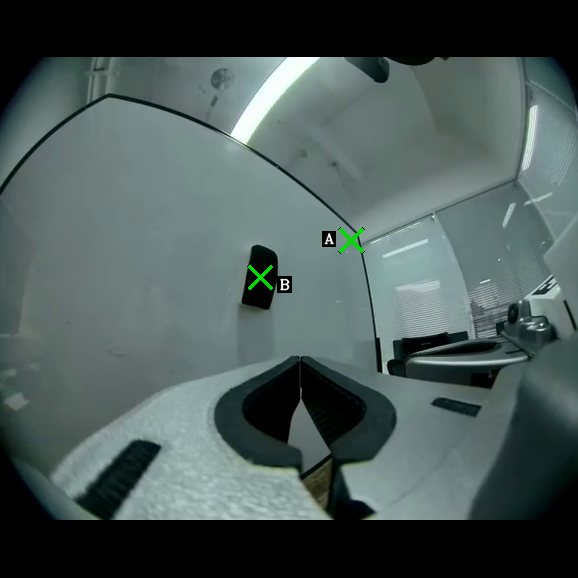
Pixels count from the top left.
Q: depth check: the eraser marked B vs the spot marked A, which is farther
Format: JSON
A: {"value": "spot marked A"}
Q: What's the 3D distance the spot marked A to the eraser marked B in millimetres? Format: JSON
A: {"value_mm": 586}
